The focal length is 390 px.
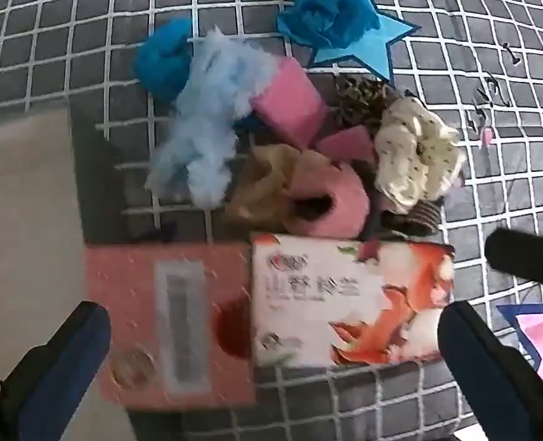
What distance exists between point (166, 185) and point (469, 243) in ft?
0.937

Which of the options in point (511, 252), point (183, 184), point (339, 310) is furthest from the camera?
point (183, 184)

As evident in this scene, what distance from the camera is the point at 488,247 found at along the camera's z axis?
0.481 ft

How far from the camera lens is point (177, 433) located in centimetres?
28.9

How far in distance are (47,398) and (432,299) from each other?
26.2cm

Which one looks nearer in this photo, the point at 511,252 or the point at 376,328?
the point at 511,252

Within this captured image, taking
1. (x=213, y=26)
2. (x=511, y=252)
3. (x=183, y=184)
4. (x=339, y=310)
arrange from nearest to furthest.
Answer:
(x=511, y=252), (x=339, y=310), (x=183, y=184), (x=213, y=26)

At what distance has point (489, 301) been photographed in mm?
345

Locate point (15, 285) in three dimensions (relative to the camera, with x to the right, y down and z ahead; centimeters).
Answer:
(-16.6, 4.5, 21.2)

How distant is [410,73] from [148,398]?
36.2 cm

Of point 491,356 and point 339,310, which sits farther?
point 339,310

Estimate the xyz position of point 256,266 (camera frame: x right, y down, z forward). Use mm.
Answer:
(-10, 31, 261)

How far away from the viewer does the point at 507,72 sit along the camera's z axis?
14.70 inches

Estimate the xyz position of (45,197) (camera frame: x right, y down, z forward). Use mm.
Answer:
(-140, -13, 213)

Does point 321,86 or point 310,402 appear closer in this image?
point 310,402

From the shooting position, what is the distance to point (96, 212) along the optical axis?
24.4cm

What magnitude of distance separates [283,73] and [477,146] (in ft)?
0.733

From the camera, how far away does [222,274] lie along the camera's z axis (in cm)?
17.3

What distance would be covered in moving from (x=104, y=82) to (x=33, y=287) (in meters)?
0.202

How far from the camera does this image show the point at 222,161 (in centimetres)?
28.4

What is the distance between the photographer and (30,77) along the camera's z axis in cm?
31.2

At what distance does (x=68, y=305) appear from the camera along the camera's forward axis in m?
0.213

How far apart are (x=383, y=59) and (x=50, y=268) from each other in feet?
1.129
